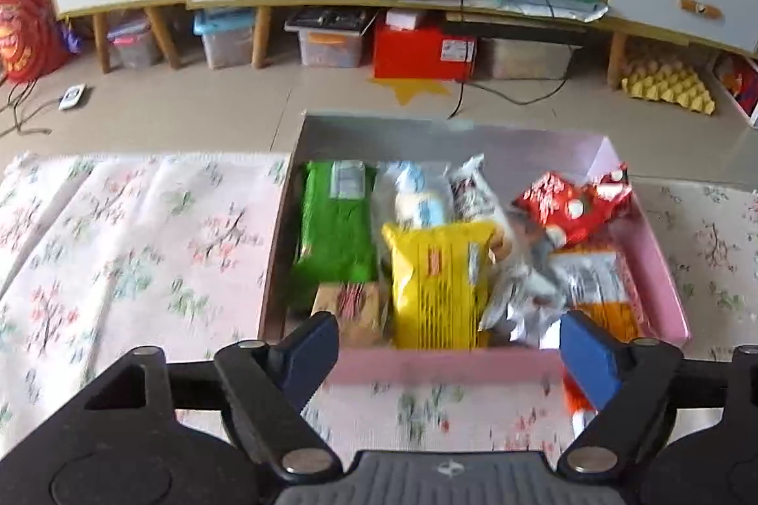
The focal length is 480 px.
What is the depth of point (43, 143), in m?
0.760
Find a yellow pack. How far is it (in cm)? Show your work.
Pixel: (439, 268)
Edge pixels: (393, 287), (488, 284)
Size in the image = √((488 - 393)² + (287 - 284)²) = 95 px
Physical size ≈ 5.0 cm
Distance = focal length × physical size / size in the image = 480 × 5.0 / 95 = 25.3 cm
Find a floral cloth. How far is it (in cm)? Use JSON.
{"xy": [90, 259], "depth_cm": 26.8}
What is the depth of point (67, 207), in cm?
29.3
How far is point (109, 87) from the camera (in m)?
0.908
